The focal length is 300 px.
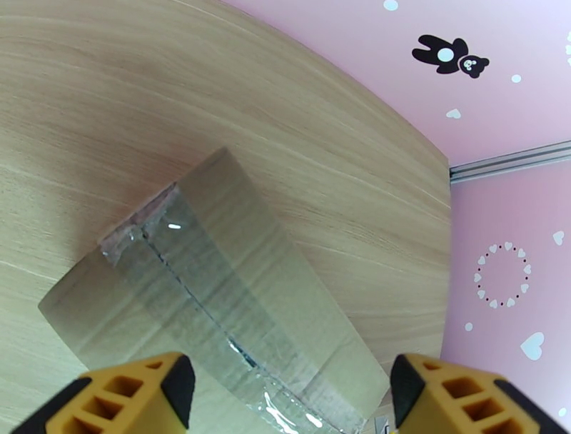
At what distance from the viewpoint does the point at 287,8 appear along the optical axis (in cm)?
37.1

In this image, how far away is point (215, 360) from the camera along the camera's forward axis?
0.139 m

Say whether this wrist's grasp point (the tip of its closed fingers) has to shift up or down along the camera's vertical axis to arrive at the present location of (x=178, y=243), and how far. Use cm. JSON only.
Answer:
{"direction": "up", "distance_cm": 3.8}

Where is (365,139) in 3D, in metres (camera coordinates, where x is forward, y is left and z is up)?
(0.498, -0.130, 0.144)

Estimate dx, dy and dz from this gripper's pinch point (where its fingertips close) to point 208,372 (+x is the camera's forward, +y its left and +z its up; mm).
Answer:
(46, 44, -29)

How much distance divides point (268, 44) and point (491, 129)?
532 millimetres

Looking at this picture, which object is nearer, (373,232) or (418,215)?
(373,232)

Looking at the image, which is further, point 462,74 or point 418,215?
point 418,215

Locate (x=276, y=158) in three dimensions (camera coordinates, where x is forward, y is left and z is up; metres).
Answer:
(0.381, 0.017, 0.082)

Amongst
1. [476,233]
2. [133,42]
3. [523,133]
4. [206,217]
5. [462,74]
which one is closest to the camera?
[206,217]

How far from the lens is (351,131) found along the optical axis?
479 mm

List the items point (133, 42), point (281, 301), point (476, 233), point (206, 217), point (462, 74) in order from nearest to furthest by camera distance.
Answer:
point (206, 217), point (281, 301), point (133, 42), point (462, 74), point (476, 233)

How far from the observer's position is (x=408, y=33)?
0.378 meters

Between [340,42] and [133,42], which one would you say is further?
[340,42]

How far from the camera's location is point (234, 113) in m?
0.350

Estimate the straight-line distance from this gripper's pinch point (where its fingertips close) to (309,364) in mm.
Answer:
94

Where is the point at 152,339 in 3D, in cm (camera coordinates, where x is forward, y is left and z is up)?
(12.2, 6.5, -5.5)

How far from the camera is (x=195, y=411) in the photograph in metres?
0.128

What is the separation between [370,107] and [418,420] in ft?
1.789

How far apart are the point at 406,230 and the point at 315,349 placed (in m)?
0.424

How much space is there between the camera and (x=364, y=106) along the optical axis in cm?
51.2

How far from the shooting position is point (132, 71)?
272 mm

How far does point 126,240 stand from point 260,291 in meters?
0.076

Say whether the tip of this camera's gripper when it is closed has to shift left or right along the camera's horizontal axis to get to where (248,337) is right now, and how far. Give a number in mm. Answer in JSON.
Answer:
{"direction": "left", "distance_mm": 25}

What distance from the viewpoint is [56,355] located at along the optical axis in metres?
0.195

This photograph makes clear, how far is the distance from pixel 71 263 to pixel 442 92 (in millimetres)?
648

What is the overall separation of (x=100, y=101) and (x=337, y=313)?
308 mm
